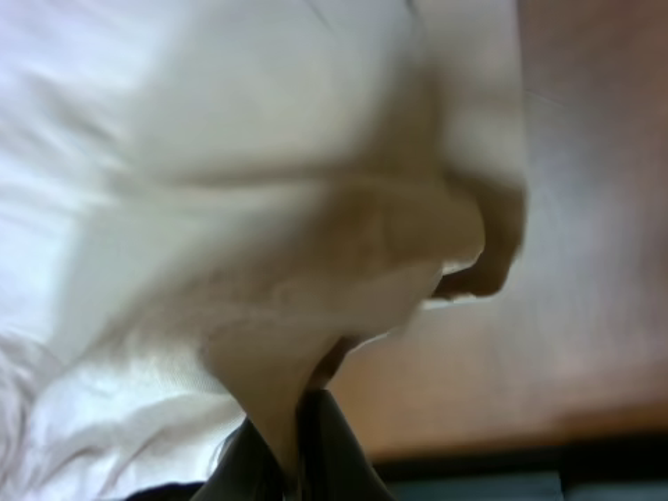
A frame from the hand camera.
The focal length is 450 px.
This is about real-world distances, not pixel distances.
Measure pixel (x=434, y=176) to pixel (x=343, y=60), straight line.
About 2.0 in.
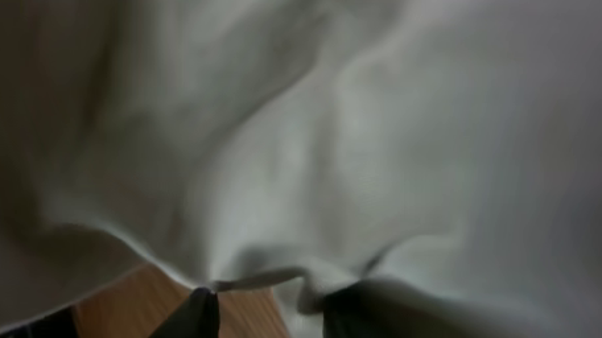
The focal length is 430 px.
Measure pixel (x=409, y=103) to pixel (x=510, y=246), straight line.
About 1.3 in.
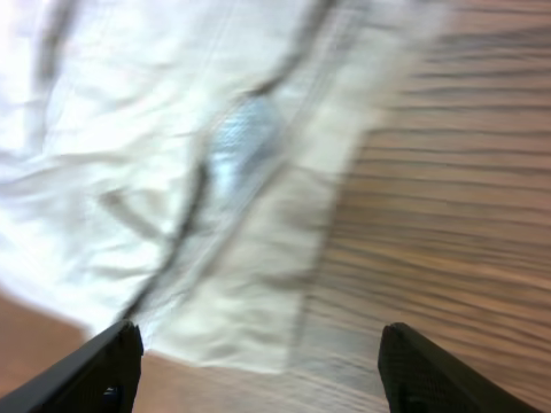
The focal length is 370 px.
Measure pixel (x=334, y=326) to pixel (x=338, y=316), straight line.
About 0.3 in.
